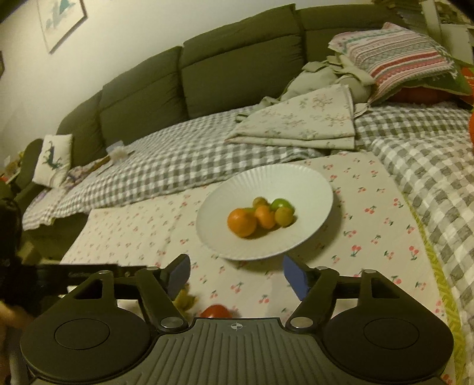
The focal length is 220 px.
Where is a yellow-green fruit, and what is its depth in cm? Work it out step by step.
Location: (283, 214)
Endpoints: (284, 206), (284, 227)
Size in pixels = 227 − 206 = 21 px
Real size ≈ 2.9 cm
Distance from the camera = focal length × real size / size in pixels = 220 × 2.9 / 21 = 30.4 cm
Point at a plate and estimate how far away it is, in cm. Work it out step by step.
Location: (296, 183)
Endpoints: (196, 230), (332, 192)
Size in pixels = √((332 − 196)² + (230 − 192)²) = 141 px
Real size ≈ 20.7 cm
Distance from the camera = focal length × real size / size in pixels = 220 × 20.7 / 141 = 32.3 cm
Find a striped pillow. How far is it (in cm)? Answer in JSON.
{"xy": [395, 55], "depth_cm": 36.0}
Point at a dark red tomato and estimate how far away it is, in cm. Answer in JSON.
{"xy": [214, 310], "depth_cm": 22.1}
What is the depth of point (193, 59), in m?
0.876
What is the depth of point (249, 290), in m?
0.260
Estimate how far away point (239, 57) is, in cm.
79.2
